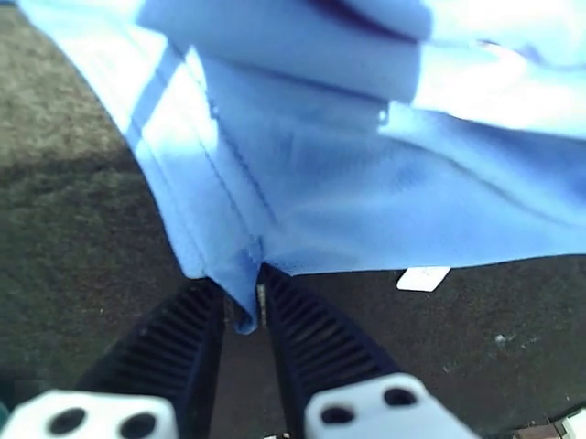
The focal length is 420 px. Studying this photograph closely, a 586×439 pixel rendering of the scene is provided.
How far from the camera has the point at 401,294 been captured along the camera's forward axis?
0.575ft

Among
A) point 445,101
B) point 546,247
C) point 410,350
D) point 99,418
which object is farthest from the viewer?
point 410,350

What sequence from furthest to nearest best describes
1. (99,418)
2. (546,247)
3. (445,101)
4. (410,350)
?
(410,350), (546,247), (445,101), (99,418)

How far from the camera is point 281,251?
133 mm

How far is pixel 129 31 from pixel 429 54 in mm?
68

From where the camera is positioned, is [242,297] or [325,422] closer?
[325,422]

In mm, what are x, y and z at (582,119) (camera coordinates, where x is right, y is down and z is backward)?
(80, -25, -111)

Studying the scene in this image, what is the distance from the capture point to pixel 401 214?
0.129 metres

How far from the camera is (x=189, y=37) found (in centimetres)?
9.1

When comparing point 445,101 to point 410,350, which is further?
point 410,350

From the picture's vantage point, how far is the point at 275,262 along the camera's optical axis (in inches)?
5.31

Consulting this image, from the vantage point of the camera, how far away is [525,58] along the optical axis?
0.103 m

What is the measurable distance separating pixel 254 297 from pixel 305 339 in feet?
0.115

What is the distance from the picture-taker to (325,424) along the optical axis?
73 mm

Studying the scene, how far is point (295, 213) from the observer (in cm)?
12.5

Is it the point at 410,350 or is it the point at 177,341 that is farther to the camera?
the point at 410,350

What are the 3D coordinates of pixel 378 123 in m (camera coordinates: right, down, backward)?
(0.025, -0.023, -0.109)

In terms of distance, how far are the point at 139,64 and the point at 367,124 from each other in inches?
2.25

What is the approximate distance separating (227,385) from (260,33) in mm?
160

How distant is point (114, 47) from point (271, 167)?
0.047m

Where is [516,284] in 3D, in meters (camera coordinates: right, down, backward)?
(0.099, 0.030, -0.176)

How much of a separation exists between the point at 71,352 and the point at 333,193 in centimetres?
12.1

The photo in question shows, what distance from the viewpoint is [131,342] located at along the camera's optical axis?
3.62 inches
